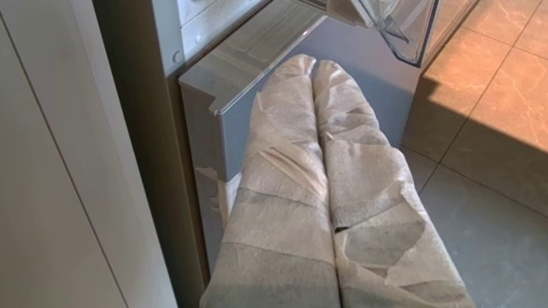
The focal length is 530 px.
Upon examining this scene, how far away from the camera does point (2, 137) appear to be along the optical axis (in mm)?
373

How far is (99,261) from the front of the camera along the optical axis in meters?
0.567

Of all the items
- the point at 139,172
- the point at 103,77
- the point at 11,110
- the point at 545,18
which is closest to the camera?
the point at 11,110

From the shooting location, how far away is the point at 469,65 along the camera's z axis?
1669 millimetres

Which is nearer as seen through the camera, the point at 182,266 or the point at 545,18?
the point at 182,266

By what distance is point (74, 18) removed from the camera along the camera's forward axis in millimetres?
374

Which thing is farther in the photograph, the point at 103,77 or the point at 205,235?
the point at 205,235

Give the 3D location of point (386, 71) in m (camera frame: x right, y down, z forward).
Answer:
(0.177, -0.133, 0.846)

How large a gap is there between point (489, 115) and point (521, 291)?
531 mm

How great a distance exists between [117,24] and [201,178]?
18.8 cm

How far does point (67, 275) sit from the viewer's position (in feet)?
1.732

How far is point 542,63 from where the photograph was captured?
1.683m

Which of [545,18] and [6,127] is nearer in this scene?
[6,127]

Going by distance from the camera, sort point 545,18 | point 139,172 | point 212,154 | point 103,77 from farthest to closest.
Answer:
point 545,18 > point 139,172 > point 212,154 > point 103,77

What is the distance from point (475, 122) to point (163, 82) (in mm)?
1240

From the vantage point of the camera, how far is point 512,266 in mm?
1249

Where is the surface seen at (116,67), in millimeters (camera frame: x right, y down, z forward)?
(-144, -80, 479)

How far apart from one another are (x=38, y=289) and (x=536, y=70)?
1.600 m

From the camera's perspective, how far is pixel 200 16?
0.475 m

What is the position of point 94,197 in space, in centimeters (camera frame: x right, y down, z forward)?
(-16.9, 3.9, 50.2)

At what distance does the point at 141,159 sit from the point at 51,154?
0.531ft

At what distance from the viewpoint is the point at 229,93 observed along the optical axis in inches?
18.26

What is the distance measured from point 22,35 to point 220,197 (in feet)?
0.878
